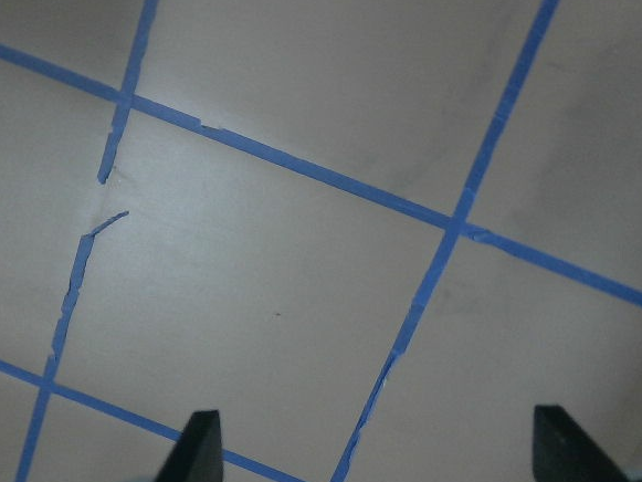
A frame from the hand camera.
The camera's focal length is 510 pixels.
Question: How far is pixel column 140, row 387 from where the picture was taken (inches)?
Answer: 16.4 in

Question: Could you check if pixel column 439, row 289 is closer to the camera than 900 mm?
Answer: yes

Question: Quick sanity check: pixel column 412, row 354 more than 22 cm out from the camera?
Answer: yes

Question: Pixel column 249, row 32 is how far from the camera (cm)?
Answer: 34.4 cm

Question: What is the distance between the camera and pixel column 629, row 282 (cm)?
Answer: 35.3 cm

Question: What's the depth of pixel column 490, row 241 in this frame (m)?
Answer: 0.358 m

